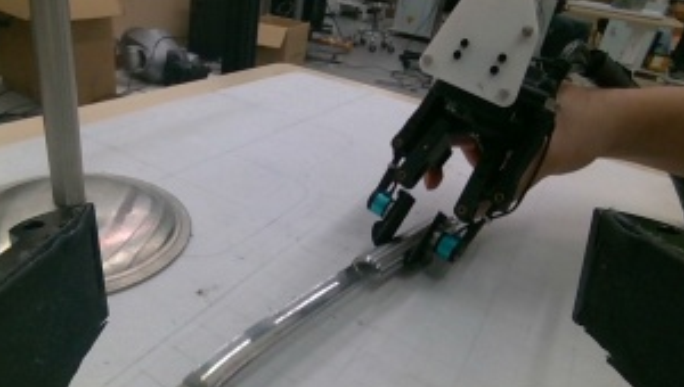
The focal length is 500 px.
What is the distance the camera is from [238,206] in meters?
0.360

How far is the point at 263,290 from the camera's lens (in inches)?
11.00

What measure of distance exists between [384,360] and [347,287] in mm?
58

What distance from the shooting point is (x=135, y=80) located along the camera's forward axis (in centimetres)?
240.4

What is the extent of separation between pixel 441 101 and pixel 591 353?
0.167 m

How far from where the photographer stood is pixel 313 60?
11.720 ft

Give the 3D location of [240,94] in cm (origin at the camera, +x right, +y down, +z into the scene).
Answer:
(-12.7, -12.3, 60.3)

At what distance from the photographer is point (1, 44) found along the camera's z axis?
209.8cm

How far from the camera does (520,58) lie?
0.821 feet

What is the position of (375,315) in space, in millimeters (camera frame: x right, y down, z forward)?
(17, 68, 280)

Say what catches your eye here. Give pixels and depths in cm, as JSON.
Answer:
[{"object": "handle", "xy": [286, 319], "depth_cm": 26.0}]

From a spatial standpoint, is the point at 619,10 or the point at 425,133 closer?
the point at 425,133

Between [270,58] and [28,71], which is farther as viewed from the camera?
[270,58]

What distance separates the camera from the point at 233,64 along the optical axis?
1.522 m

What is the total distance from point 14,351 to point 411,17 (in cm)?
425.9

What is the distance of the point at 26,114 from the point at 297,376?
223.1cm

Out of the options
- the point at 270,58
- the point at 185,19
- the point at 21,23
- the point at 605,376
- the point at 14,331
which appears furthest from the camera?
the point at 185,19

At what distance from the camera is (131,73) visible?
7.896 ft
